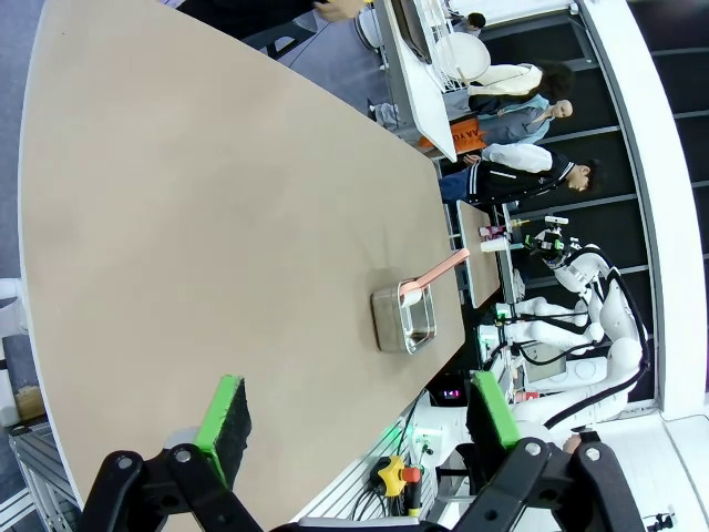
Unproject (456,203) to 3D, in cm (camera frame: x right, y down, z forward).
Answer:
(55.3, -36.7, 208.2)

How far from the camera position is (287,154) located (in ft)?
1.718

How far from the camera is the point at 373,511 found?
84.3 cm

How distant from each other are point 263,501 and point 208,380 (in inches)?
5.86

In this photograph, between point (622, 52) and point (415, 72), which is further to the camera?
point (622, 52)

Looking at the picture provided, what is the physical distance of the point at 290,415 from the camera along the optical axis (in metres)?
0.442

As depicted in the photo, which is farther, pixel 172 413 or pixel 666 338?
pixel 666 338

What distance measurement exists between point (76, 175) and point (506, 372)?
2.706 m

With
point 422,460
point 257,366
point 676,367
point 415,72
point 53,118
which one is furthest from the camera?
point 676,367

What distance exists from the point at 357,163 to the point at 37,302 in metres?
0.593

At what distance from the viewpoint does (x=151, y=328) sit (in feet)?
0.992

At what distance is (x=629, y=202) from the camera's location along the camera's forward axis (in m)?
4.050

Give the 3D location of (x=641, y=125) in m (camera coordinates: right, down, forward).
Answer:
(3.421, -1.733, 3.678)

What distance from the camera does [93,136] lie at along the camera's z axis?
0.883ft

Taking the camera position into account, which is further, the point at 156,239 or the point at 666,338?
the point at 666,338

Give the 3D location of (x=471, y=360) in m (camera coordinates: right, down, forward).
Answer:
(0.626, 0.470, 2.041)

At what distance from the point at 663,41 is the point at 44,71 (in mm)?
5911

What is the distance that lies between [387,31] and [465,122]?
2.374 metres

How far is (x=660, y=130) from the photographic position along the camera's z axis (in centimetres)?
356.3

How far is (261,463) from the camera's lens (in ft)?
1.261

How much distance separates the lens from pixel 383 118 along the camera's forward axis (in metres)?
3.465

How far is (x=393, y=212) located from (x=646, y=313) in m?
4.808

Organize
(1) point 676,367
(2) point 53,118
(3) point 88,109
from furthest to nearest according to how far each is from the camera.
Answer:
(1) point 676,367 > (3) point 88,109 > (2) point 53,118
